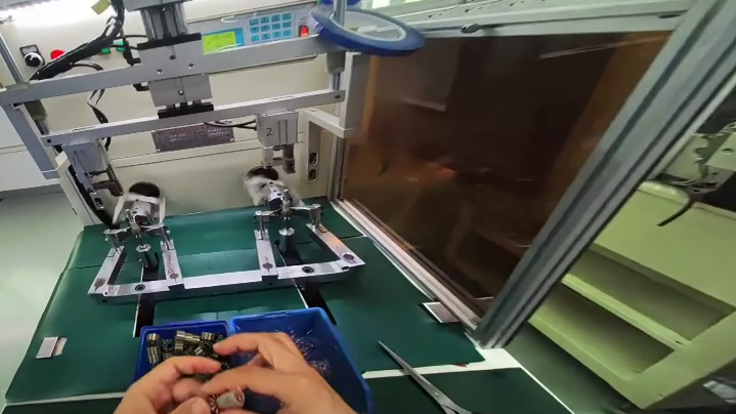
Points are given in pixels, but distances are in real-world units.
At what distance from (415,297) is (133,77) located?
22.02 inches

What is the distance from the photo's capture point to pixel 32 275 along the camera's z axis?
4.042 feet

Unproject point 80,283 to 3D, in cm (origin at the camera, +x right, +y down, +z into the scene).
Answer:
(-48.7, 20.9, 45.7)

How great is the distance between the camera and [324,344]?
0.455 meters

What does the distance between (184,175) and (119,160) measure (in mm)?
148

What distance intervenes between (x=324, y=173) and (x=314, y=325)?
0.431 meters

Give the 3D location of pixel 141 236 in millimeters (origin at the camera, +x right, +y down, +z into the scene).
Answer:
(-362, 79, 484)

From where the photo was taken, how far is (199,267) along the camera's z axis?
0.594 m

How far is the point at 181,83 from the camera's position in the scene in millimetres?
320

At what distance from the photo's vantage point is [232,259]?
600 mm

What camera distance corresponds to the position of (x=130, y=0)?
0.241 m

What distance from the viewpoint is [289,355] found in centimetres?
29.9

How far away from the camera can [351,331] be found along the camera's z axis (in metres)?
0.509

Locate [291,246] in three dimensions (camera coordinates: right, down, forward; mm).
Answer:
(-123, 101, 632)

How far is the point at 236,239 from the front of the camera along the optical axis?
0.654m
